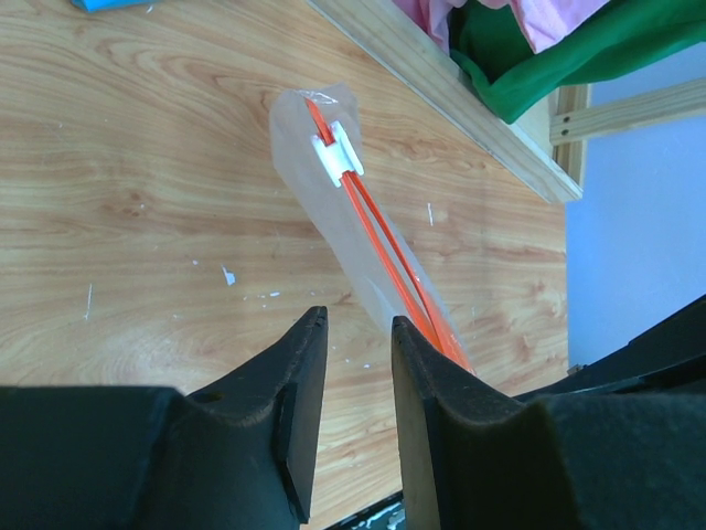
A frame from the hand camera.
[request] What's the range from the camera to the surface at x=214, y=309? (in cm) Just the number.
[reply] 31.8
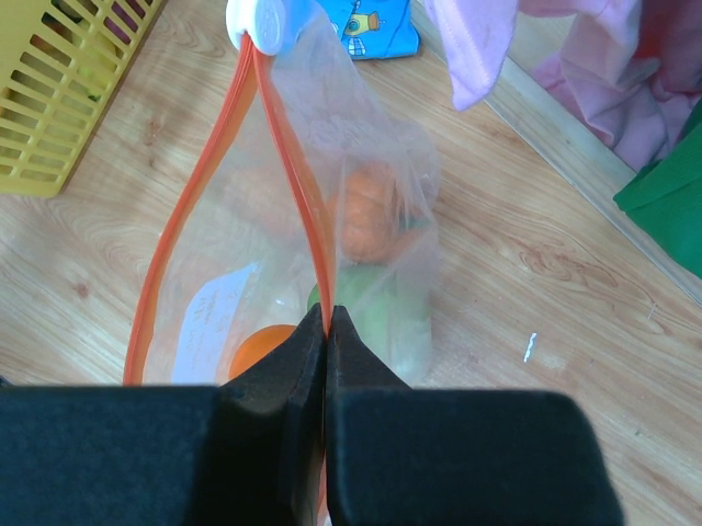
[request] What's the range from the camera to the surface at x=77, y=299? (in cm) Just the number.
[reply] 41.0
